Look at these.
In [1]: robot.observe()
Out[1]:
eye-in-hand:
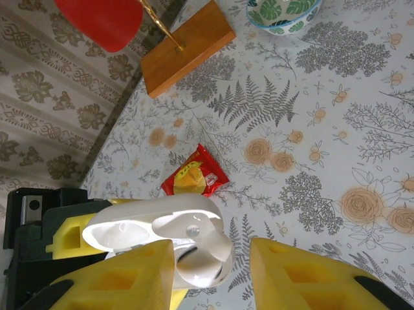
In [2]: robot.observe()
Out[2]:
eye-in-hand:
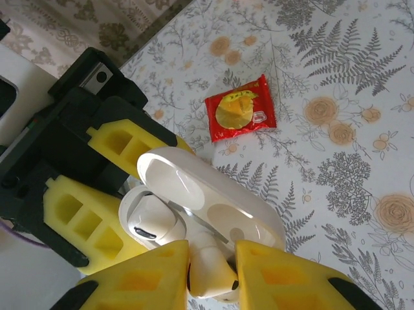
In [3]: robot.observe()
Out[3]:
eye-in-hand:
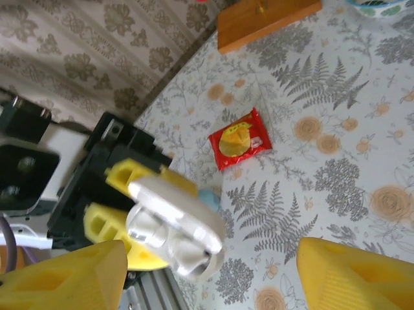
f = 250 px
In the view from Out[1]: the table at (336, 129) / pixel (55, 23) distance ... 55.6 cm
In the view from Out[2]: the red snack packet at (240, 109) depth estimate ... 37.1 cm
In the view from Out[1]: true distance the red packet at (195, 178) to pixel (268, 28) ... 25.2 cm
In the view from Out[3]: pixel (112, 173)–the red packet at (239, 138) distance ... 29.4 cm
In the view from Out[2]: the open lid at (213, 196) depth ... 8.7 cm
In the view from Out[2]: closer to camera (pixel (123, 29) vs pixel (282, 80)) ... pixel (282, 80)
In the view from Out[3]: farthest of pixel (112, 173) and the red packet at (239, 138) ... the red packet at (239, 138)
